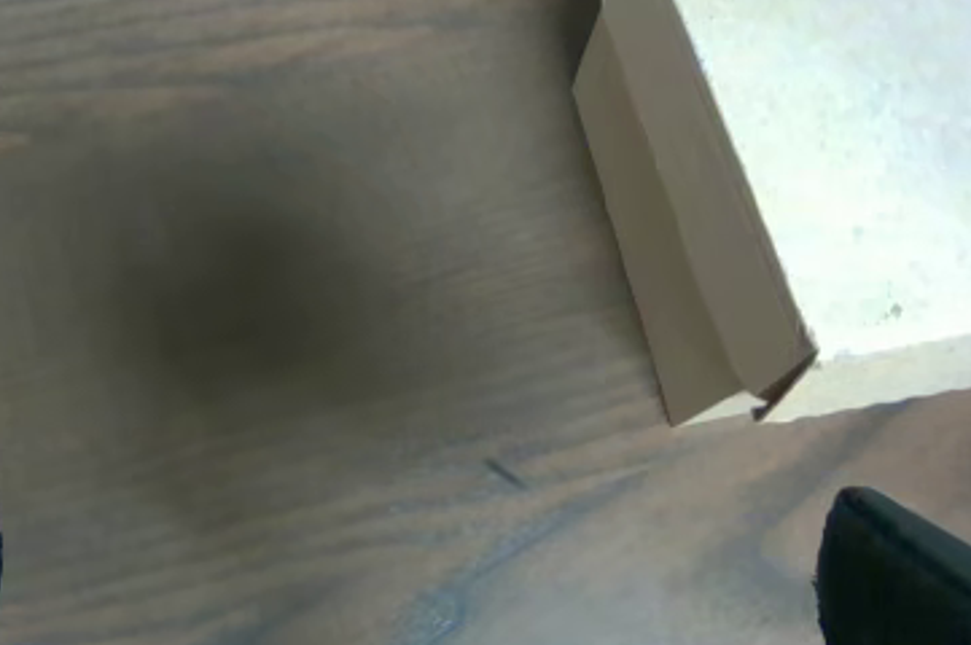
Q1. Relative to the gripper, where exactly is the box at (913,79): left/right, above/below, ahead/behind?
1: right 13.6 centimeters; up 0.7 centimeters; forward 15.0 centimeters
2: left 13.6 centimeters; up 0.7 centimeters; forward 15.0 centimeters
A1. 1

